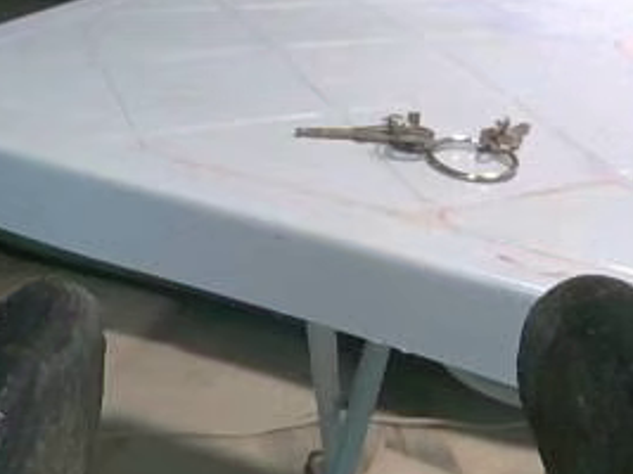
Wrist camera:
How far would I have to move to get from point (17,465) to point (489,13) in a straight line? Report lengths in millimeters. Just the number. 710
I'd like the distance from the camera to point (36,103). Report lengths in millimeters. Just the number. 463
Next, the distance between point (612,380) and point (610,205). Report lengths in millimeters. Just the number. 351
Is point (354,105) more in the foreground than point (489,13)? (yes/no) yes
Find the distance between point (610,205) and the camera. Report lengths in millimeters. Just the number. 420
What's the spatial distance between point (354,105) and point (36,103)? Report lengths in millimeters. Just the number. 159
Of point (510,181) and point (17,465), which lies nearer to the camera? point (17,465)
